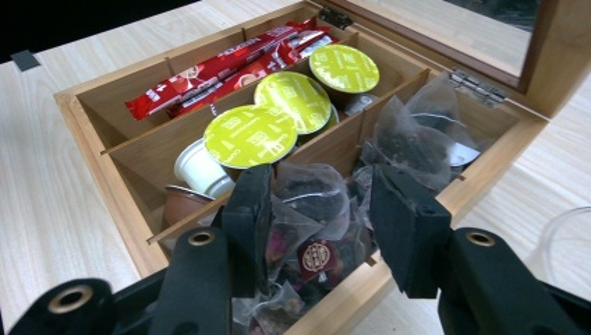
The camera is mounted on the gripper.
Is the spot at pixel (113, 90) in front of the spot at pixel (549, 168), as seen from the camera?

Yes.

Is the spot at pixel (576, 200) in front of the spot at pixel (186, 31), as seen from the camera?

Yes.

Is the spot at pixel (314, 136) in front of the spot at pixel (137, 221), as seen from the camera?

No.

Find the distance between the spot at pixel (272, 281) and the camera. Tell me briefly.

Looks like 0.156 meters.

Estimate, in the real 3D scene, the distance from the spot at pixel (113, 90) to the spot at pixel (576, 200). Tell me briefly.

About 0.361 meters.

